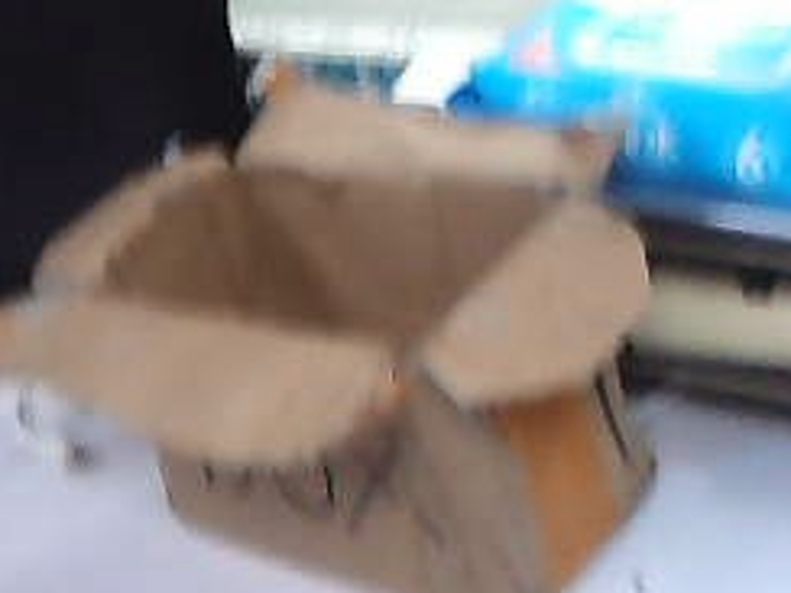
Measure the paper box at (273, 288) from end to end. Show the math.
Actual size ≈ 26.4 cm
Edge pixels: (77, 221), (628, 412)
Size in the image = √((628 − 77)² + (412 − 221)²) = 583 px
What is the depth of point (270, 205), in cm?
69.6
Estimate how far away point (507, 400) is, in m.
0.542
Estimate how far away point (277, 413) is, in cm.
52.2
